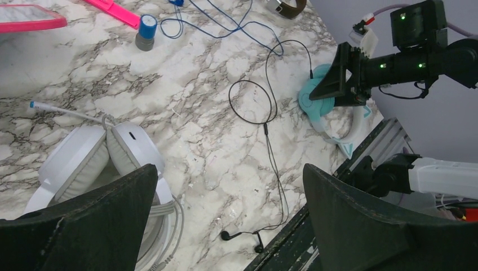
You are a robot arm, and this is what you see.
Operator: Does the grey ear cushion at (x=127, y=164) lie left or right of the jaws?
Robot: Left.
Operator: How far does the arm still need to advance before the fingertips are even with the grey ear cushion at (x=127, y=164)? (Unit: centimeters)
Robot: 8.8 cm.
